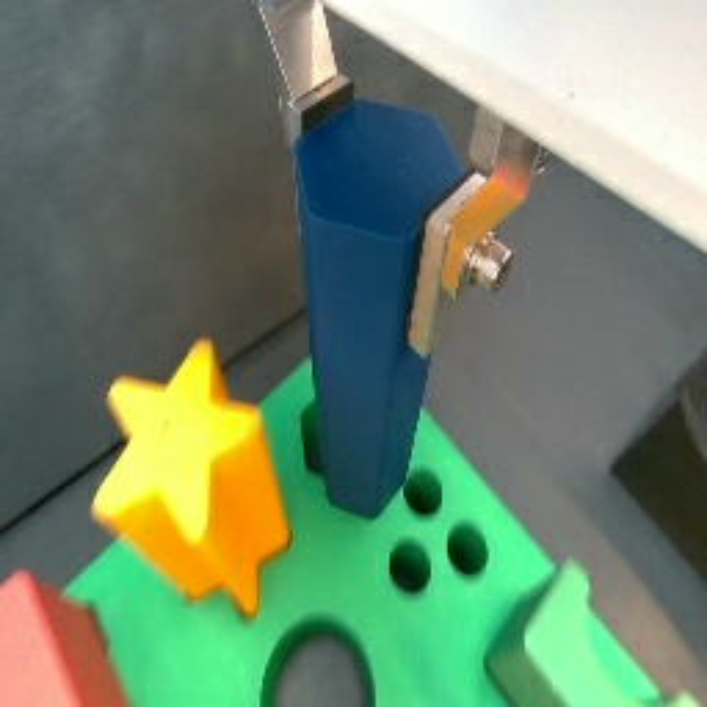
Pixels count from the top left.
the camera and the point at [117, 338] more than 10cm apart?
Yes.
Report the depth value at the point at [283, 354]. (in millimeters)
Approx. 337mm.
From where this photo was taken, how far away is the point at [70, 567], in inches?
Approx. 10.5in.
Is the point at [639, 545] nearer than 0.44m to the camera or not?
Yes.
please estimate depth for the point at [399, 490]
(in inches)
Approx. 9.5in.
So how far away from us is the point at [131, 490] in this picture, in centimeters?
Approx. 13.5cm.
